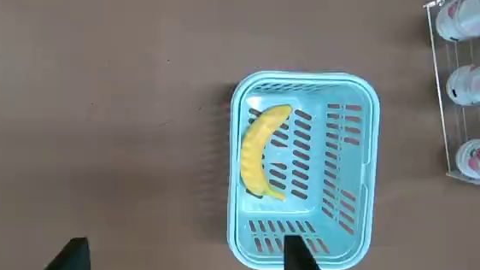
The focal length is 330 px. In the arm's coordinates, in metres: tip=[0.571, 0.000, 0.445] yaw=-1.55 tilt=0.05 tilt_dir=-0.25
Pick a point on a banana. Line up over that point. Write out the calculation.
Banana: pixel (259, 133)
Going straight down, the gripper lands at: (200, 137)
Gap right in the image ≈ 0.099 m
Gap up in the image ≈ 0.009 m
Image right, in the arm's axes = (cos(yaw), sin(yaw)) = (cos(-1.55), sin(-1.55)) = (0.021, -1.000)
Image up, in the arm's axes = (-sin(yaw), cos(yaw)) = (1.000, 0.021)
Move = gap right · image right + gap up · image up = 0.099 · (0.021, -1.000) + 0.009 · (1.000, 0.021) = (0.011, -0.099) m
Target = tip + move = (0.571, 0.000) + (0.011, -0.099) = (0.582, -0.099) m
Length of the move = √(0.011² + (-0.099)²) = 0.100 m
Lined up before moving (within 0.02 m)? 0.100 ≥ 0.02, so no
